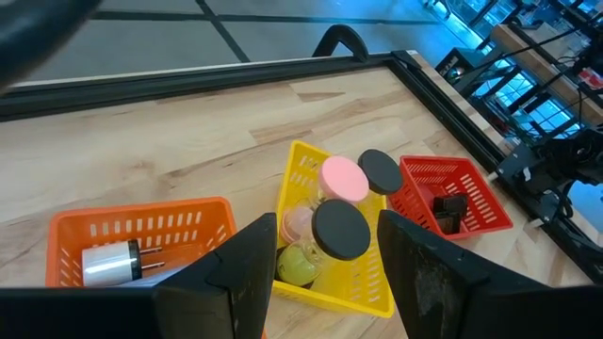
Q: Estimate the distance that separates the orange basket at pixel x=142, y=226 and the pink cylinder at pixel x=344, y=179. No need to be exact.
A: 157 millimeters
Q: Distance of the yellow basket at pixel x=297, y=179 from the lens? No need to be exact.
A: 342 millimeters
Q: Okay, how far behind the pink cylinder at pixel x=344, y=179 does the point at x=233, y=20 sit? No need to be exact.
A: 1876 millimeters
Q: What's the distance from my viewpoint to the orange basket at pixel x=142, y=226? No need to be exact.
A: 224 millimeters
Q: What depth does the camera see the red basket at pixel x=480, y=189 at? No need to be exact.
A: 438 millimeters
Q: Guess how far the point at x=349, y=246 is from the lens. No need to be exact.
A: 211 millimeters
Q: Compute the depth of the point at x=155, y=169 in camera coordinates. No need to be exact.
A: 294 millimeters
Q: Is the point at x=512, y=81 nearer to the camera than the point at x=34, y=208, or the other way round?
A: the point at x=34, y=208
